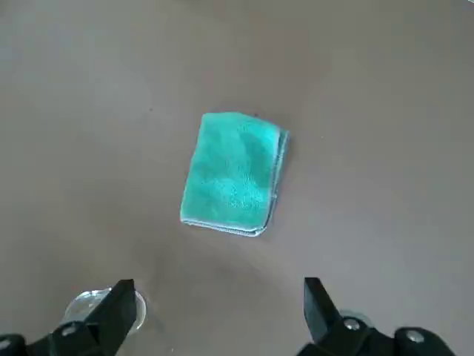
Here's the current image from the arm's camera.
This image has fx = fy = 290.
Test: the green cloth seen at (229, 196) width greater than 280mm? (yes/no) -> no
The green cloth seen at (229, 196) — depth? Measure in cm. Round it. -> It's roughly 35cm from the lens.
